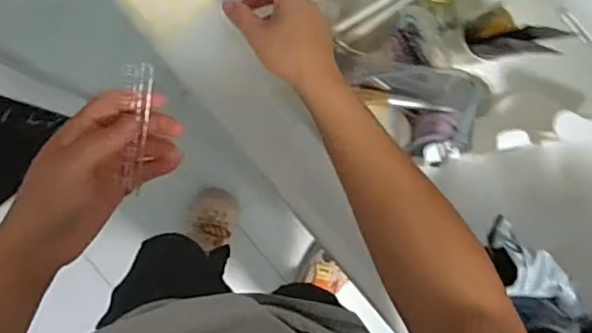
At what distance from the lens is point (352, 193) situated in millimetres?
410

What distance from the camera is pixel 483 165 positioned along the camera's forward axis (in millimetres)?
668

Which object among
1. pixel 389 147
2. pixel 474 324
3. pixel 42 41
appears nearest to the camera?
pixel 474 324

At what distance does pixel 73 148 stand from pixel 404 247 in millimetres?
227

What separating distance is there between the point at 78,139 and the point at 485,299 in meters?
0.279

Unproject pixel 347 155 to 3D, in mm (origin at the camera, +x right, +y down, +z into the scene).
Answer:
(38, -8, 407)

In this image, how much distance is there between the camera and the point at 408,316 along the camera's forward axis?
0.378 m

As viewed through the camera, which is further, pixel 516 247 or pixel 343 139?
pixel 516 247

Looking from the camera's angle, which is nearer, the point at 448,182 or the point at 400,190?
the point at 400,190

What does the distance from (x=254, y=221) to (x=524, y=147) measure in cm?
80.3

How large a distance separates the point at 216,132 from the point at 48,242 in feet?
3.015

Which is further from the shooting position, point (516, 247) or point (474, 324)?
point (516, 247)

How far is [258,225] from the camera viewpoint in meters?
1.328

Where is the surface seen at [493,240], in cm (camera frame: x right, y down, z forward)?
(20.2, 7.4, 57.4)

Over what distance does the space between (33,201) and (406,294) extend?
0.798 ft

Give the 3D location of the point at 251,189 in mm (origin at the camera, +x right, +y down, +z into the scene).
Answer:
(-100, 50, 1311)

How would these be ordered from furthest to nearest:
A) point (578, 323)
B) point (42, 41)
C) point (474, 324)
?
point (42, 41) > point (578, 323) > point (474, 324)

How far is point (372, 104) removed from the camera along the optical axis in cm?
62.3

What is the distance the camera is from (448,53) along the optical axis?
2.216 feet

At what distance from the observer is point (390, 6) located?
0.594m

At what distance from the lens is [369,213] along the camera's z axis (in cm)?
40.0

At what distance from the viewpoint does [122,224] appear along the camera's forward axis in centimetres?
125.4

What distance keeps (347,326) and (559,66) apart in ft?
1.381
